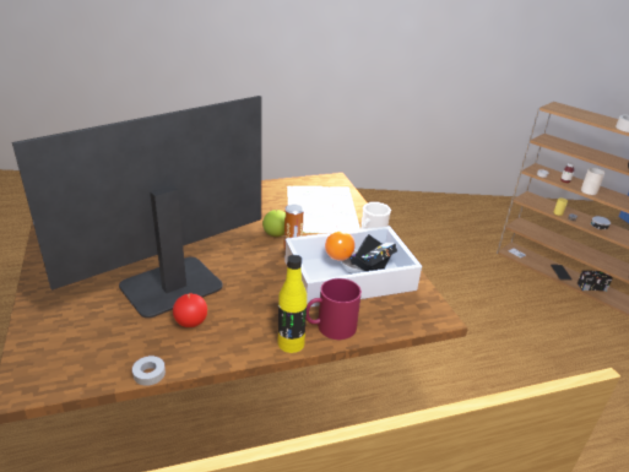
Is the mug at (337, 314) less than 2 metres away from where the picture was taken?
=> yes
How far from the camera would you say the surface at (232, 129) is, in m?
=> Looks like 1.26 metres.
Estimate the distance that separates the bottle at (292, 308) and the surface at (210, 247). [m]
=> ~0.49 metres
The mug at (337, 314) and the box at (378, 254): distance, in m?
=> Close to 0.25 metres.
the depth at the bottle at (292, 308), in m?
=> Roughly 1.12 metres from the viewpoint.
the camera and the surface at (210, 247) less than 3 metres apart?
=> yes
How far does the box at (378, 254) lie from the point of view of this shot, in m?
=> I'd say 1.38 metres.
